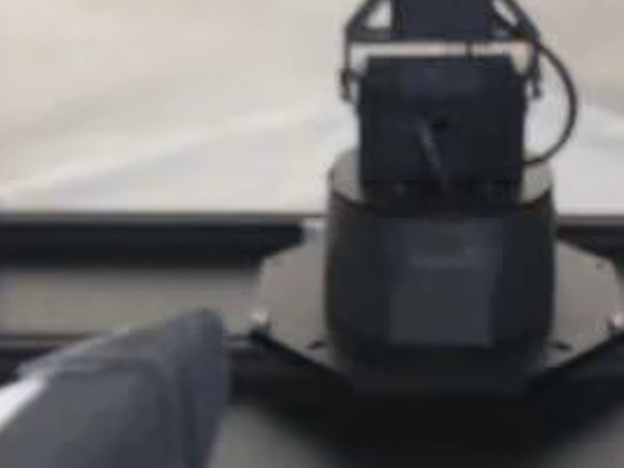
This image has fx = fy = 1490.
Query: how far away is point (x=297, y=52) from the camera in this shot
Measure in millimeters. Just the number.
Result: 1064
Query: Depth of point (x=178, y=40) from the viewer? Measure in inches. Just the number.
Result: 40.4
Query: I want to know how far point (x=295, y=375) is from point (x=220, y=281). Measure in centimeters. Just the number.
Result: 14.1
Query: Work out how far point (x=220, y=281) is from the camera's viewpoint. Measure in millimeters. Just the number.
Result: 892
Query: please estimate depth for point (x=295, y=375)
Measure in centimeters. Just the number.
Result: 76.7
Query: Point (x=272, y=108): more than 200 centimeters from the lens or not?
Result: no
